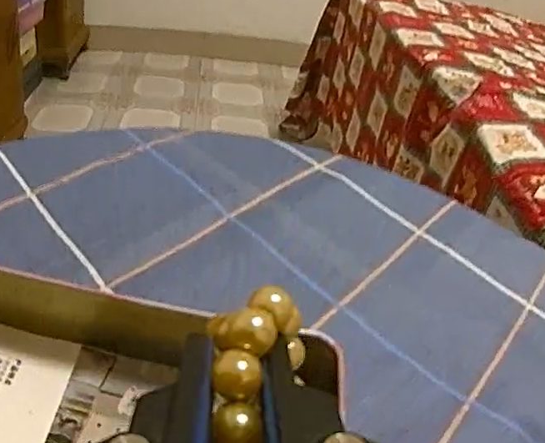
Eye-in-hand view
Operator: What's the length of the vector from pixel column 312, row 178 to the blue checked cloth at column 329, row 227, in centimeters? Format: JSON
Robot: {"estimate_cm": 5.1}
